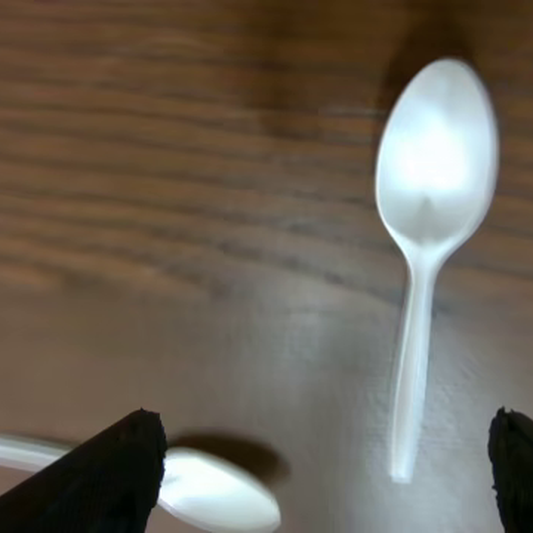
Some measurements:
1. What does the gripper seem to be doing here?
It seems to be reaching over a table to handle plastic utensils, though the exact goal isn't clear.
2. In the wrist cam view, is the loose white spoon near (433,163) up or down from where the gripper points, and by how much? No need to be exact.
Looking through the wrist camera, the vertical separation between the gripper's forward line and the loose white spoon near (433,163) is 3 cm up.
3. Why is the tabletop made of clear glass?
It isn't clear glass; the surface is brown with a wood grain pattern.
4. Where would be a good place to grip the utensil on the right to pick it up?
Around its slender handle
5. is the loose white spoon near (433,163) more right than the gripper fingers
Yes.
